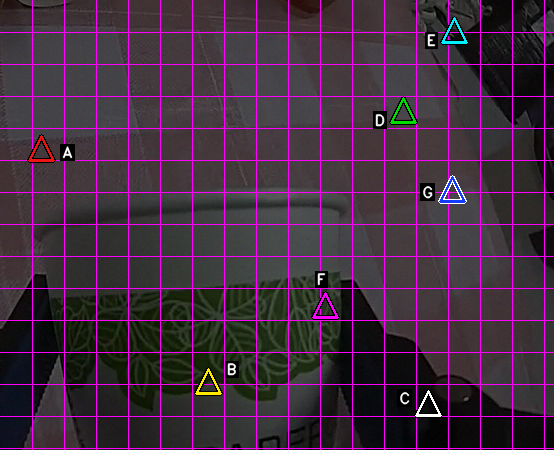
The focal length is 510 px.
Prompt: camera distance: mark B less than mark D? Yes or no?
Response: yes

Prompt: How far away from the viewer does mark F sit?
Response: Looks like 9.9 centimetres.

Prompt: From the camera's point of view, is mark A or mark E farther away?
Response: Farther: mark E

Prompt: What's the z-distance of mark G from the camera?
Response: Somewhere near 44.8 centimetres.

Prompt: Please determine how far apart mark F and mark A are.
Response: Just about 21.8 centimetres.

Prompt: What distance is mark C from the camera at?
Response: Its depth is about 8.1 centimetres.

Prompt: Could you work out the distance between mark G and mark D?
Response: The distance is about 8.4 centimetres.

